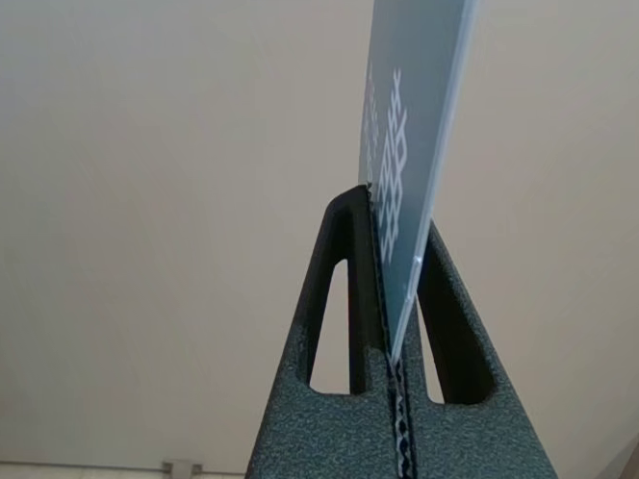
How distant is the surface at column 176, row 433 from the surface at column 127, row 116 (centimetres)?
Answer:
42.3 centimetres.
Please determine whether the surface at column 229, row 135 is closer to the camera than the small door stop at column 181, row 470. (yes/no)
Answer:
Yes.
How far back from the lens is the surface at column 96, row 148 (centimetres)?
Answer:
57.8 centimetres.
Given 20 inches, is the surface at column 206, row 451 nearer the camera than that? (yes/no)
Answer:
No.
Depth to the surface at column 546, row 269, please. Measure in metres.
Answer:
0.645 metres.
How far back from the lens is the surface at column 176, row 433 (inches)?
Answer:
31.0 inches.
